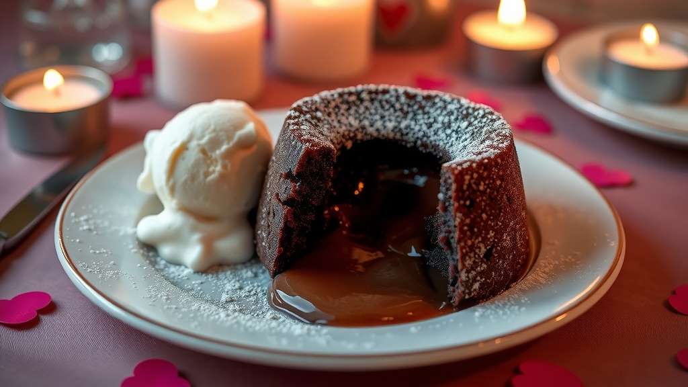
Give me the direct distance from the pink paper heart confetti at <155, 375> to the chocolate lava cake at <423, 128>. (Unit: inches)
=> It's about 4.9 in.
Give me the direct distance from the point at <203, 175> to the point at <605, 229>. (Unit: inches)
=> It's about 5.4 in.
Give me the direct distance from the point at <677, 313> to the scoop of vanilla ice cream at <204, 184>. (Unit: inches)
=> It's about 6.3 in.
